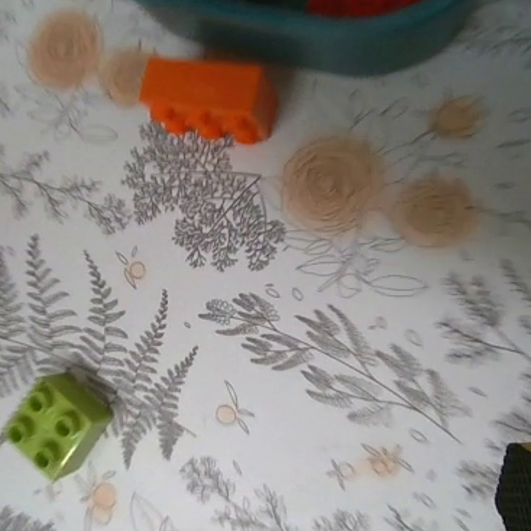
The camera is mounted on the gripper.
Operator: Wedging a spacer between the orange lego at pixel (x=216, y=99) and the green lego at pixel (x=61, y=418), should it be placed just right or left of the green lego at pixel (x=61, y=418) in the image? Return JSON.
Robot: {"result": "right"}
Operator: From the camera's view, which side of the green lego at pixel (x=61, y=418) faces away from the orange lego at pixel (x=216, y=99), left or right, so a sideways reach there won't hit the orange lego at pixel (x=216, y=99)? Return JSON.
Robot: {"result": "left"}
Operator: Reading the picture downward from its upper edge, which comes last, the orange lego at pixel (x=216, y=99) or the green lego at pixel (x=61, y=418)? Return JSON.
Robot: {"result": "the green lego"}
